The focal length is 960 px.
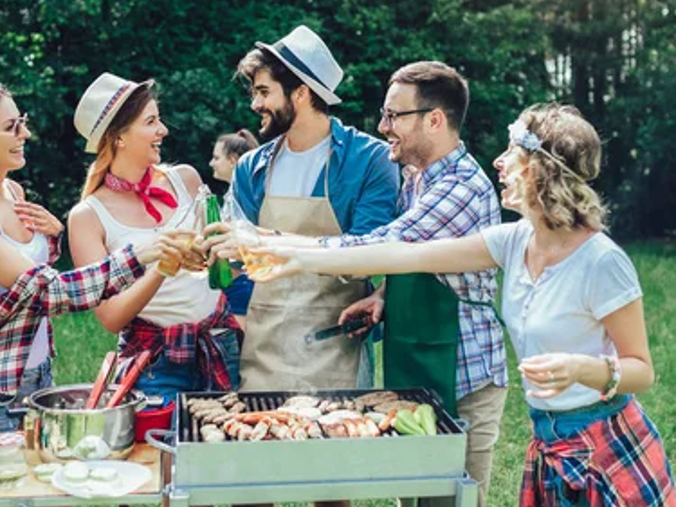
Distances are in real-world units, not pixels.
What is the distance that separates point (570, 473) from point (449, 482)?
0.47 m

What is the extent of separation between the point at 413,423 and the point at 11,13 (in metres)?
12.3

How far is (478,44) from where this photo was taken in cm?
1643

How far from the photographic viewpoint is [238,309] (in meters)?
3.82

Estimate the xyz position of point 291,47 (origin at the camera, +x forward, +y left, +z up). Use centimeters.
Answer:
(354, 17, 76)

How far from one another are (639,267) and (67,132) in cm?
870

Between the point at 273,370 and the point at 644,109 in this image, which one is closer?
the point at 273,370

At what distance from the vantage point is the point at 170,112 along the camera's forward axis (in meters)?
13.6

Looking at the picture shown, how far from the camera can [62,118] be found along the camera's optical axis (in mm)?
13744

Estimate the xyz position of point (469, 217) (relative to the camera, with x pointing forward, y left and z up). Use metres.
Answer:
(3.31, -0.45, 0.12)

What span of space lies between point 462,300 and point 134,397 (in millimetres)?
1180

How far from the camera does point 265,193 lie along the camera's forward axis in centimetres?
364

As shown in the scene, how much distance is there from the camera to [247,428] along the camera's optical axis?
2.63m

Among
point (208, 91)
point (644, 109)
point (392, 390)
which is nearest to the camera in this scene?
point (392, 390)

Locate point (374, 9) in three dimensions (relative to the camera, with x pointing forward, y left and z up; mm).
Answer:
(15347, -572, 3880)

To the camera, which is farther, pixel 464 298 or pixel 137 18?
pixel 137 18

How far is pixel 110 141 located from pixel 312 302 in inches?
37.0

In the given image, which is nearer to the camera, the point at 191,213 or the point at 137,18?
the point at 191,213

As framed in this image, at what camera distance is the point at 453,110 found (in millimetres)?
3433

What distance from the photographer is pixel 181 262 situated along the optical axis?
305cm

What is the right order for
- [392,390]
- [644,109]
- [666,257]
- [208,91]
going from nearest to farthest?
[392,390] → [208,91] → [666,257] → [644,109]

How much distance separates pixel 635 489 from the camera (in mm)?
2839

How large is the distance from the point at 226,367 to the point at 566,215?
138 centimetres
